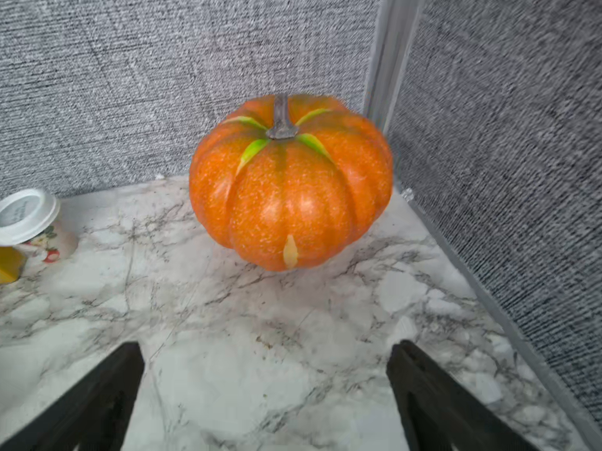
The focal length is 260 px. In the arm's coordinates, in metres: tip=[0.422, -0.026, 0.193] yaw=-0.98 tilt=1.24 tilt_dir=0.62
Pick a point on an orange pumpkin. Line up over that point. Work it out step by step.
Orange pumpkin: at (290, 185)
Where the gripper would land: (284, 433)
Error right in the picture ≈ 0.015 m
Error up in the picture ≈ 0.141 m
Picture right, in the arm's axes = (cos(yaw), sin(yaw)) = (cos(-0.98), sin(-0.98)) = (0.557, -0.830)
Picture up, in the arm's axes = (-sin(yaw), cos(yaw)) = (0.830, 0.557)
Move = error right * picture right + error up * picture up = 0.015 * (0.557, -0.830) + 0.141 * (0.830, 0.557) = (0.125, 0.066) m
Goal = tip + move = (0.422, -0.026) + (0.125, 0.066) = (0.547, 0.040) m
Length of the move = sqrt(0.125^2 + 0.066^2) = 0.141 m
Lined up already (within 0.02 m)? 0.141 >= 0.02, so no
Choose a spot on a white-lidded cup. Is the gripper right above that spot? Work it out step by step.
White-lidded cup: at (26, 226)
Where the gripper would land: (284, 433)
Error right in the picture ≈ -0.280 m
Error up in the picture ≈ 0.162 m
Picture right, in the arm's axes = (cos(yaw), sin(yaw)) = (cos(-0.98), sin(-0.98)) = (0.557, -0.830)
Picture up, in the arm's axes = (-sin(yaw), cos(yaw)) = (0.830, 0.557)
Move = error right * picture right + error up * picture up = -0.280 * (0.557, -0.830) + 0.162 * (0.830, 0.557) = (-0.022, 0.323) m
Goal = tip + move = (0.422, -0.026) + (-0.022, 0.323) = (0.400, 0.297) m
Length of the move = sqrt((-0.022)^2 + 0.323^2) = 0.324 m
Lined up (within 0.02 m)? 0.324 >= 0.02, so no
